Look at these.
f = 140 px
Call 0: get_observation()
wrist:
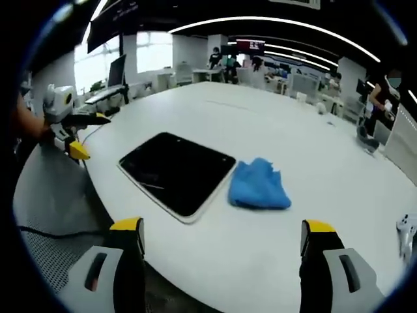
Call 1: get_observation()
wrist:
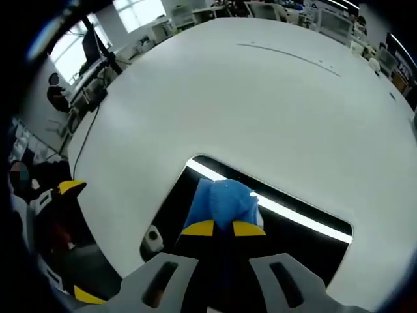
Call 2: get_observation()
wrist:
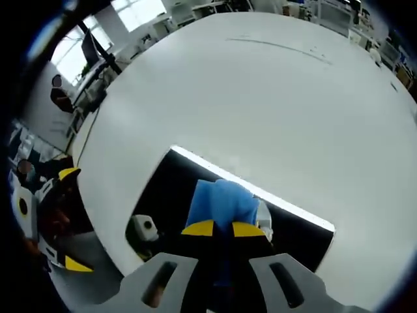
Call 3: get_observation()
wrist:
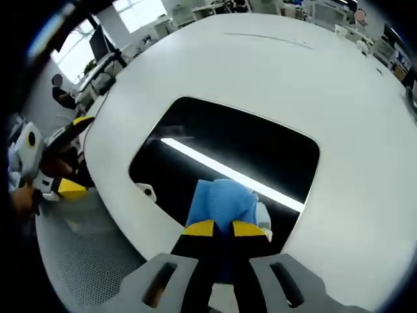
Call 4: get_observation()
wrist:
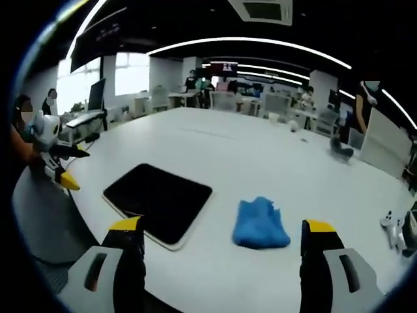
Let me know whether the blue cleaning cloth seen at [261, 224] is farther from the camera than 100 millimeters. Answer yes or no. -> Yes
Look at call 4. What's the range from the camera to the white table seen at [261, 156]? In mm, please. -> It's 465 millimeters away.
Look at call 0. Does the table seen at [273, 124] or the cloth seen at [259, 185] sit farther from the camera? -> It's the table.
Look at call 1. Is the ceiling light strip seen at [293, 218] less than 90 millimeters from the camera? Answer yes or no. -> No
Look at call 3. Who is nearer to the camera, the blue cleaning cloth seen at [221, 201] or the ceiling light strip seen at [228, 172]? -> That would be the blue cleaning cloth.
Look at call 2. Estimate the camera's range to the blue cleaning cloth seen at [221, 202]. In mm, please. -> Somewhere near 110 millimeters.
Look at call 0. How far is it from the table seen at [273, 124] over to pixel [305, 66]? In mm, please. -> 5804 millimeters
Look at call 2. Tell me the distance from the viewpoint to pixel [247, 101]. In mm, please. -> Depth: 183 millimeters.
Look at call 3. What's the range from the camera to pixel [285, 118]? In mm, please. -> Around 163 millimeters.
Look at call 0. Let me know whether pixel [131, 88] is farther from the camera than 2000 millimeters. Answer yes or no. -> Yes
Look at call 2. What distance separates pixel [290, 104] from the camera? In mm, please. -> Around 166 millimeters.
